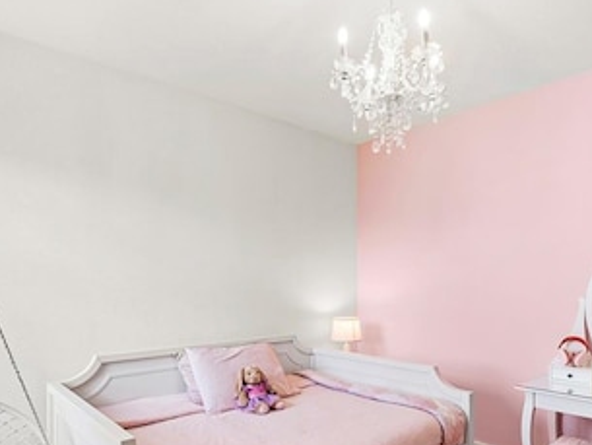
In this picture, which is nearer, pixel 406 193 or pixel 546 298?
pixel 546 298

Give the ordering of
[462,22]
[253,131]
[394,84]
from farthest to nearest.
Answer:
[253,131] → [462,22] → [394,84]

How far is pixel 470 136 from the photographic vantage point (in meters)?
3.65

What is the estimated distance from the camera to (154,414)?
2.50 meters

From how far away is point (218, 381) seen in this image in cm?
280

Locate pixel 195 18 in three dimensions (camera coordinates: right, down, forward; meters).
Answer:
(-0.51, -1.00, 2.58)

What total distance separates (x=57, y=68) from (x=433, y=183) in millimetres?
2719

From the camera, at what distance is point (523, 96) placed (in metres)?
3.39

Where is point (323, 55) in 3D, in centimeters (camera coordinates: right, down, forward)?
(16, -94, 294)

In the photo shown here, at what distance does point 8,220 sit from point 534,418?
3.48m

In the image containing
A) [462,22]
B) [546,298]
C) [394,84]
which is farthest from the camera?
[546,298]

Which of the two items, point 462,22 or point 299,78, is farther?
point 299,78

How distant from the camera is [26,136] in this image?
275cm

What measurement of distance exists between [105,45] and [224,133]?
0.99m

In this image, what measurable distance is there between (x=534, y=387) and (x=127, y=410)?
2383 millimetres

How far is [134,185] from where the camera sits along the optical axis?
10.2 feet

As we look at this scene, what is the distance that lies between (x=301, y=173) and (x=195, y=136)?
39.7 inches

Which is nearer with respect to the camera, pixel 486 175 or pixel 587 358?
pixel 587 358

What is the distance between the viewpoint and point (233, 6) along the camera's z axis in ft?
8.11

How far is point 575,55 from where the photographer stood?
2.91m

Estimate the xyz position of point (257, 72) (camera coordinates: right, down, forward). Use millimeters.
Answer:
(-241, -910, 3167)

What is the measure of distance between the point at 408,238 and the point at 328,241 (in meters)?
0.70

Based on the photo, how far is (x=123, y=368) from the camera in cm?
279
